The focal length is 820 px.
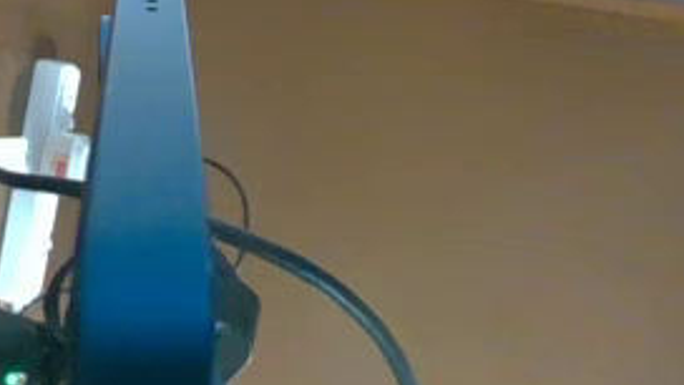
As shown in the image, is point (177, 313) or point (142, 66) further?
point (142, 66)

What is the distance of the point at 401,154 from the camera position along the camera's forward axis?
1.05 meters

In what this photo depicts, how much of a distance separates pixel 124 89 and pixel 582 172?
1.01 meters

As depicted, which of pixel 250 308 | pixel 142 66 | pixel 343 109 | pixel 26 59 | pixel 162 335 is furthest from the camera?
pixel 343 109

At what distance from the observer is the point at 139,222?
7.5 cm

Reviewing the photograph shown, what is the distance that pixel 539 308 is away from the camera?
3.489 ft

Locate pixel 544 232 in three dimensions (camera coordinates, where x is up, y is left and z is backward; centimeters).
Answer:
(-4.6, -23.4, -106.0)

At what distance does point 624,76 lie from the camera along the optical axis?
1.06 metres

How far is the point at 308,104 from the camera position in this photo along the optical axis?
105.1 centimetres

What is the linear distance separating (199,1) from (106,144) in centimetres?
101.0

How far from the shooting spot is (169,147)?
0.281 feet

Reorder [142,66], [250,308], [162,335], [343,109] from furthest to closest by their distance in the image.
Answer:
[343,109] → [250,308] → [142,66] → [162,335]

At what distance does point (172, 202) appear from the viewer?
3.10 inches

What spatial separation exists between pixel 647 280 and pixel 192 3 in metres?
0.65

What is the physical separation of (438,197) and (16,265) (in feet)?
1.84

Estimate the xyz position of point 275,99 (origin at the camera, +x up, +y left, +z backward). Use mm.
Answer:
(119, 87, -1051)

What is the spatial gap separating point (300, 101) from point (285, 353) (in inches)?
12.56

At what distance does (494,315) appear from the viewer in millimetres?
1062

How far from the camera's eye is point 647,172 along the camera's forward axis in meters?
1.06

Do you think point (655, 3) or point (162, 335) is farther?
point (655, 3)

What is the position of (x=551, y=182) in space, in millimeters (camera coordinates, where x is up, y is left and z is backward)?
(15, -243, -1058)

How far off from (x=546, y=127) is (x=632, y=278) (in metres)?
0.20
